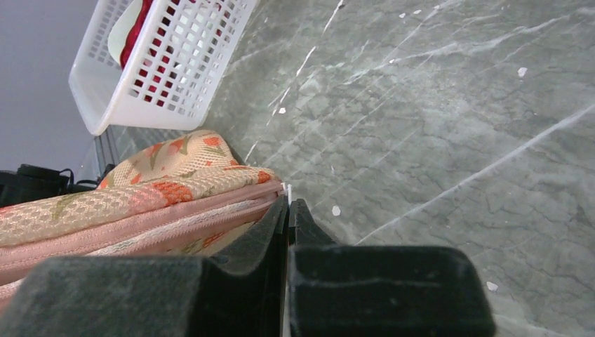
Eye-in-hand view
How much depth separates the spot at (571, 263) from the spot at (354, 229)?

7.1 centimeters

Of the spot at (485, 154) and the spot at (170, 107), which one is farther from the camera?

the spot at (170, 107)

Need to know if the spot at (307, 20) is further from the camera than the spot at (53, 178). Answer yes or no.

no

The spot at (138, 99) is how far from the camera?

28.7 centimeters

Estimate, in the real 3D scene, the distance from the spot at (571, 263) to the spot at (354, 229).

10.5 centimeters

Compute the norm of the vector from the spot at (53, 178) to the spot at (307, 20).

40.6 centimeters

how far is it the spot at (170, 107) to the spot at (485, 154)

29.6 centimeters

